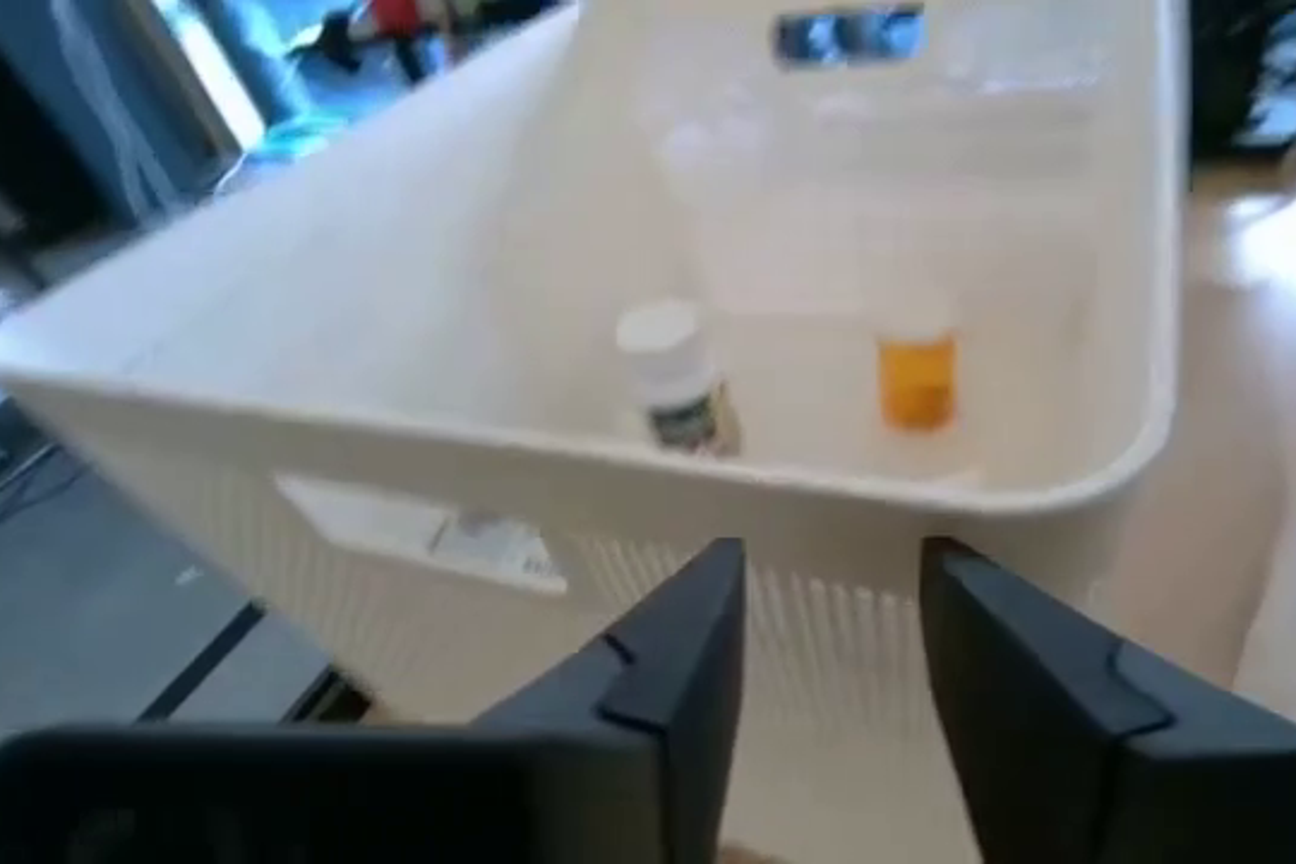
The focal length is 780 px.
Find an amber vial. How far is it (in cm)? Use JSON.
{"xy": [915, 363], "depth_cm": 39.7}
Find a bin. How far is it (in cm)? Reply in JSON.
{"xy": [325, 370], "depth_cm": 30.5}
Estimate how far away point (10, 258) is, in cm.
260.4
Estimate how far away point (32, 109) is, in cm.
300.3
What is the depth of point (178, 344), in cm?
25.3
